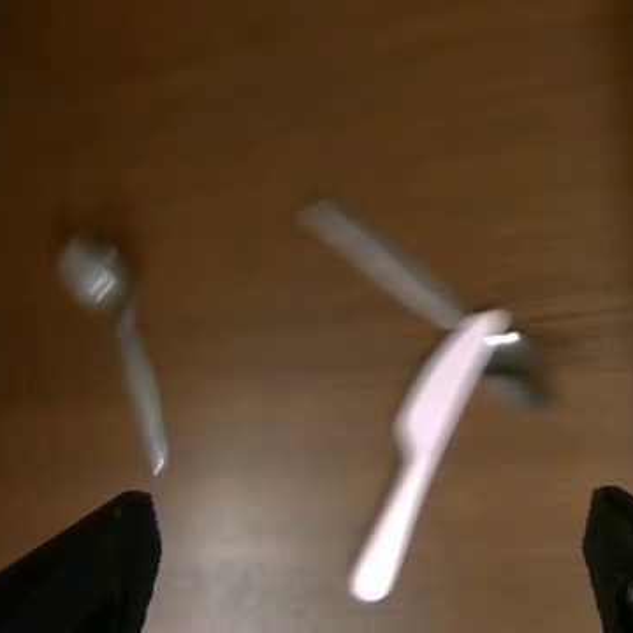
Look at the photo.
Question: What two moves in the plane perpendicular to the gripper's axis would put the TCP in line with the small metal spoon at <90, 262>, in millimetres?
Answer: left: 142; down: 27

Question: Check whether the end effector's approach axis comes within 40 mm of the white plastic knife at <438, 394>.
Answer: nope

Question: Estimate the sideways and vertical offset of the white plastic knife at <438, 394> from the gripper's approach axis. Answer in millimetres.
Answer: right: 30; down: 83

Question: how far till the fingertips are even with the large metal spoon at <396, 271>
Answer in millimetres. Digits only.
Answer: 176

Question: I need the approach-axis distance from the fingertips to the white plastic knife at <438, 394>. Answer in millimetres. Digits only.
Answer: 162

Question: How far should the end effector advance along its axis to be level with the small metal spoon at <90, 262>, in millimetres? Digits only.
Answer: 194

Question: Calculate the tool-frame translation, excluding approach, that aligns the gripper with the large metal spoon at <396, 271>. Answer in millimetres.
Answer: right: 9; down: 25

